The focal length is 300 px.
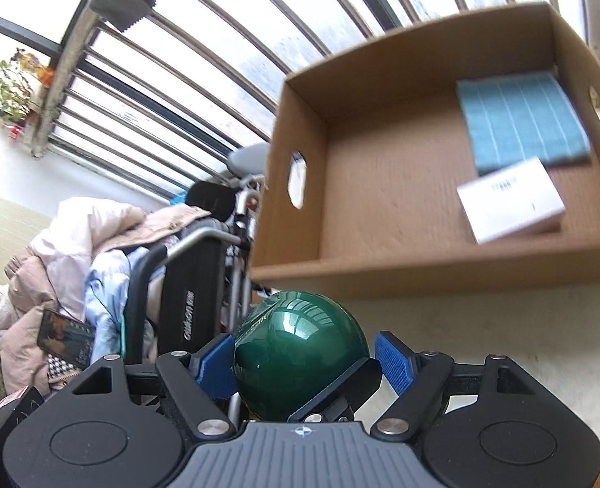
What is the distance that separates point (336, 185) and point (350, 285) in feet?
0.58

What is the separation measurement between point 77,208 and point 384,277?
562mm

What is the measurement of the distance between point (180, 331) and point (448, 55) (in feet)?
1.85

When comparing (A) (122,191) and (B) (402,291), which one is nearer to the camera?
(B) (402,291)

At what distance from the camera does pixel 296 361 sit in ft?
0.36

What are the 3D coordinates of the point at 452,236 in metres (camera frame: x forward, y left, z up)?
(0.277, -0.150, 0.009)

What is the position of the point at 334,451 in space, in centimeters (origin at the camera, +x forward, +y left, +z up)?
(4.8, -0.6, -3.9)

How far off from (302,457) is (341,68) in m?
0.39

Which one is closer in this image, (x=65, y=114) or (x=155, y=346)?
(x=155, y=346)

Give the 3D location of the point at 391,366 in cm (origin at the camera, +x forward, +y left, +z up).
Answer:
(10.4, -3.4, -4.5)

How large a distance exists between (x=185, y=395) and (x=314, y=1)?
0.70 metres

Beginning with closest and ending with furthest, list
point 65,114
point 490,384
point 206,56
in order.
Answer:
point 490,384 → point 206,56 → point 65,114

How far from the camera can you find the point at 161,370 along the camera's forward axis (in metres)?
0.08

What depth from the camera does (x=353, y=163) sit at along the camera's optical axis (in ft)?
1.27

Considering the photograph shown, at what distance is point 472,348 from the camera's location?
0.23 m

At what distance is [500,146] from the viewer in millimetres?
257

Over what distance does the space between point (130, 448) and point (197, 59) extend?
2.730ft

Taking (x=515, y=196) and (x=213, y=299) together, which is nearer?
(x=515, y=196)

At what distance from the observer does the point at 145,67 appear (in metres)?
0.67

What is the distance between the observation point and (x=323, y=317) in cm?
12.0

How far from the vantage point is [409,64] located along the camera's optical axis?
0.31 m

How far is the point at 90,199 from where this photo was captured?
0.52 m

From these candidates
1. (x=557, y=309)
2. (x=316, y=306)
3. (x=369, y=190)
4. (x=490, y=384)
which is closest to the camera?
(x=490, y=384)
